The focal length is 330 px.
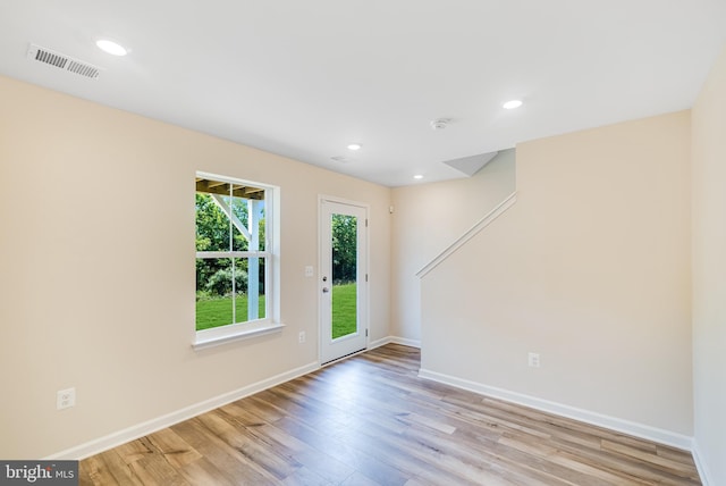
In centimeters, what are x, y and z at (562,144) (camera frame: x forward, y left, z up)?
(285, -172, 85)

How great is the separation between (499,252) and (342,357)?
239cm

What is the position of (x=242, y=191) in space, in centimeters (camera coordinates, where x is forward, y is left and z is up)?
(334, 122, 52)

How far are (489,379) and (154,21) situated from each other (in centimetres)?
362

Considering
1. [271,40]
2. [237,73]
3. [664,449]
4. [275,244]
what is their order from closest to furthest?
[271,40]
[237,73]
[664,449]
[275,244]

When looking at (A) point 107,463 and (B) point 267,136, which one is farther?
(B) point 267,136

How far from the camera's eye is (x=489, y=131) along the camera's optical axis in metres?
2.81

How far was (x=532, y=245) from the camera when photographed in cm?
299

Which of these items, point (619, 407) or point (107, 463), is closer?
point (107, 463)

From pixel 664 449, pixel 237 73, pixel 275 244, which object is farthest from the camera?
pixel 275 244

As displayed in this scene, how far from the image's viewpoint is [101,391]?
7.54 ft

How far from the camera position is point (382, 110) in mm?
2412

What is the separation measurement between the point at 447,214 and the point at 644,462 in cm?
319

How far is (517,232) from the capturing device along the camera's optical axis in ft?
10.1

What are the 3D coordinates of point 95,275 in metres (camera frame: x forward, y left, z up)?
(2.29, 1.85, -0.22)

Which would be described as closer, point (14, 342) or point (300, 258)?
point (14, 342)

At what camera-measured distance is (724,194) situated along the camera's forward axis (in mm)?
1685

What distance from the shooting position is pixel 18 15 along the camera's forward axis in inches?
56.2

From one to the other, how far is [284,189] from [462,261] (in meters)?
2.04

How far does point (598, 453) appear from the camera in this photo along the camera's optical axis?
7.40 ft

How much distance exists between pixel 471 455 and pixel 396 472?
0.55 meters

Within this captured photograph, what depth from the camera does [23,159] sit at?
2014 mm

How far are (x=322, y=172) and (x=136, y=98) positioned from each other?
2096 millimetres
